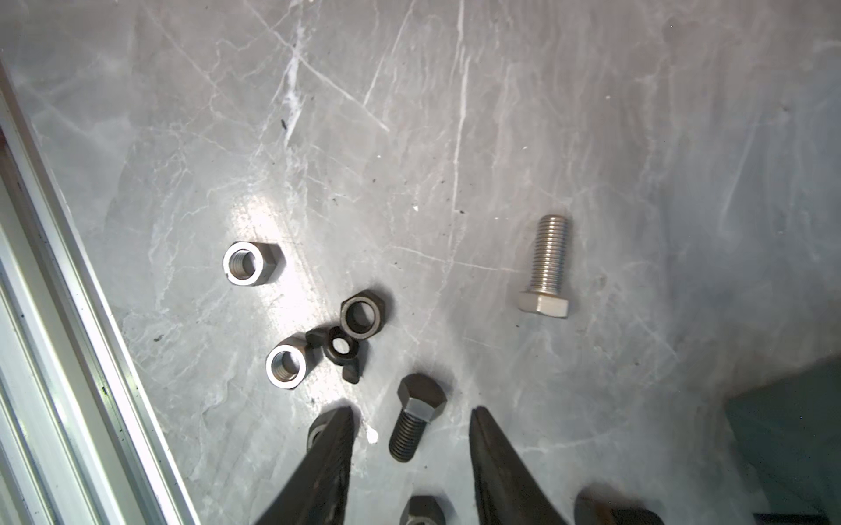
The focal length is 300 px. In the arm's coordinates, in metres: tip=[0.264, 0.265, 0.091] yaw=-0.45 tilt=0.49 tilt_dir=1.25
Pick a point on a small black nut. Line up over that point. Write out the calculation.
Small black nut: pixel (355, 329)
Spot straight below the gripper: (417, 349)
Error right in the picture ≈ -0.034 m
Error up in the picture ≈ 0.013 m
Picture right, in the arm's axes = (cos(yaw), sin(yaw)) = (cos(-0.45), sin(-0.45)) = (0.900, -0.435)
Picture up, in the arm's axes = (-sin(yaw), cos(yaw)) = (0.435, 0.900)
Move = error right × picture right + error up × picture up = -0.034 × (0.900, -0.435) + 0.013 × (0.435, 0.900) = (-0.025, 0.026) m
New position = tip + move = (0.264, 0.265) + (-0.025, 0.026) = (0.239, 0.291) m
Distance to move = √((-0.025)² + 0.026²) = 0.036 m
Already lined up (within 0.02 m)? 0.036 ≥ 0.02, so no
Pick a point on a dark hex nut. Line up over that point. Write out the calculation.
Dark hex nut: pixel (422, 504)
Spot straight below the gripper: (417, 349)
Error right in the picture ≈ 0.003 m
Error up in the picture ≈ -0.081 m
Picture right, in the arm's axes = (cos(yaw), sin(yaw)) = (cos(-0.45), sin(-0.45)) = (0.900, -0.435)
Picture up, in the arm's axes = (-sin(yaw), cos(yaw)) = (0.435, 0.900)
Move = error right × picture right + error up × picture up = 0.003 × (0.900, -0.435) + (-0.081) × (0.435, 0.900) = (-0.033, -0.074) m
New position = tip + move = (0.264, 0.265) + (-0.033, -0.074) = (0.231, 0.191) m
Distance to move = √((-0.033)² + (-0.074)²) = 0.081 m
Already lined up (within 0.02 m)? 0.081 ≥ 0.02, so no
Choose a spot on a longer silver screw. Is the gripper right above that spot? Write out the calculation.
Longer silver screw: pixel (541, 299)
Spot straight below the gripper: (417, 349)
Error right in the picture ≈ 0.063 m
Error up in the picture ≈ 0.030 m
Picture right, in the arm's axes = (cos(yaw), sin(yaw)) = (cos(-0.45), sin(-0.45)) = (0.900, -0.435)
Picture up, in the arm's axes = (-sin(yaw), cos(yaw)) = (0.435, 0.900)
Move = error right × picture right + error up × picture up = 0.063 × (0.900, -0.435) + 0.030 × (0.435, 0.900) = (0.070, 0.000) m
New position = tip + move = (0.264, 0.265) + (0.070, 0.000) = (0.334, 0.265) m
Distance to move = √(0.070² + 0.000²) = 0.070 m
Lined up (within 0.02 m)? 0.070 ≥ 0.02, so no
